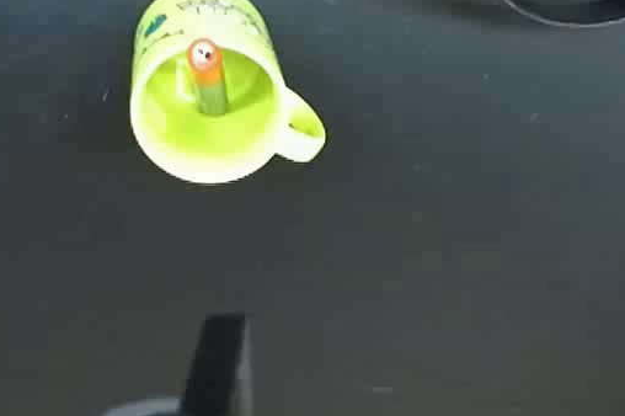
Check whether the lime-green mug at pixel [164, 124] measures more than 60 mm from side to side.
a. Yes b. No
a. Yes

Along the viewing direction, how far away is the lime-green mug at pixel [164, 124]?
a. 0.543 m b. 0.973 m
a. 0.543 m

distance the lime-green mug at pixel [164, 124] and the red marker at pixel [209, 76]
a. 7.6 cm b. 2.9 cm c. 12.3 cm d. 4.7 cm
a. 7.6 cm

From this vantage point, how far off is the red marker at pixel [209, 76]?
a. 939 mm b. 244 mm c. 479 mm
c. 479 mm

